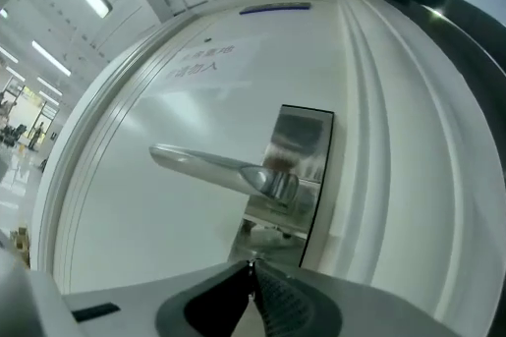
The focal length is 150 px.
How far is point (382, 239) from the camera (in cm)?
8.7
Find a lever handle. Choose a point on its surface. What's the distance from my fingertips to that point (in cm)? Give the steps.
Where the fingertips would meet: at (243, 260), depth ~ 10.7 cm
Lever handle: at (245, 177), depth ~ 10.0 cm
Ahead = object depth - fingertip depth = 10.0 - 10.7 = -0.7 cm
Right of the fingertips ~ 0.2 cm
Down from the fingertips ~ -6.2 cm
Total distance = sqrt(ahead**2 + right**2 + down**2) = sqrt((-0.7)**2 + 0.2**2 + (-6.2)**2) = 6.2 cm
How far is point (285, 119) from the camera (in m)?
0.179
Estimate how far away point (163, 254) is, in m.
0.165
